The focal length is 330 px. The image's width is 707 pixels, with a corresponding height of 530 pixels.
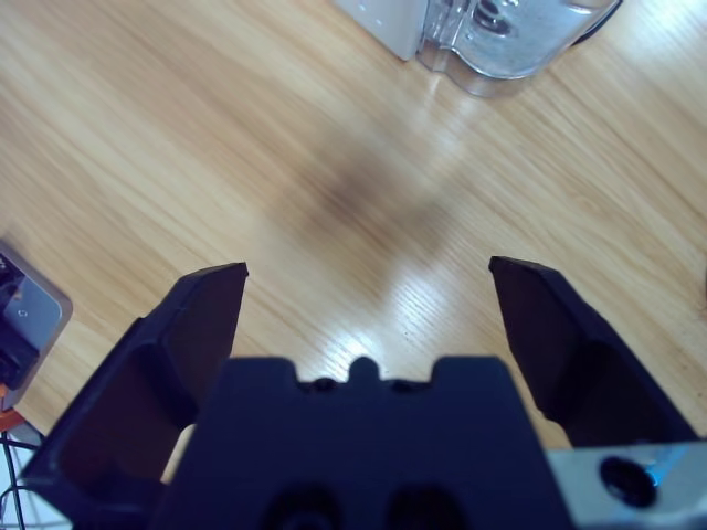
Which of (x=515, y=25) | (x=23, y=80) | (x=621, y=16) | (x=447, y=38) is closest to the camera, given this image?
(x=515, y=25)

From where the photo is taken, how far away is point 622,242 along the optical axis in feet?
0.701

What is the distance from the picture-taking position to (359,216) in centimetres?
21.9

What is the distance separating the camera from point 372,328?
229 mm

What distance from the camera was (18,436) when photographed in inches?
9.95

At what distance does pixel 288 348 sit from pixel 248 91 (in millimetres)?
174

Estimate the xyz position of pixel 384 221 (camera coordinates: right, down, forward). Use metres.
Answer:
(0.015, -0.040, 0.219)

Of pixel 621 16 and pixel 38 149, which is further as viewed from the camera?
pixel 38 149

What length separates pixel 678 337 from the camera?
220mm

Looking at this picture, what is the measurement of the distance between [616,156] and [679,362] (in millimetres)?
150

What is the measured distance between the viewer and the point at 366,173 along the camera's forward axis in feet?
0.705

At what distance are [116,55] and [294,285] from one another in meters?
0.192

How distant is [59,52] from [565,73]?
33.4 cm

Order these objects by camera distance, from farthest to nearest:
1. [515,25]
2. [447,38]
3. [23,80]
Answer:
[23,80] → [447,38] → [515,25]

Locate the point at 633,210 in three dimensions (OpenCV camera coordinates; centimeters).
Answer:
(17.6, -4.6, 21.1)

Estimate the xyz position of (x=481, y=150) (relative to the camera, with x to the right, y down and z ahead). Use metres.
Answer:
(0.076, -0.084, 0.210)

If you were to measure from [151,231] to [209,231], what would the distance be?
1.60 inches

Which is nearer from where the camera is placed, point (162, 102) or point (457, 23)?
point (457, 23)

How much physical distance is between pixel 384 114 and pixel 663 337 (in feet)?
0.790

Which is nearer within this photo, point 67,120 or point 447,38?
point 447,38

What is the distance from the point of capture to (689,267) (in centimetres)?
21.4

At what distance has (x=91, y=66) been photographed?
0.213m

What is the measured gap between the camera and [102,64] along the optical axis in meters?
0.212
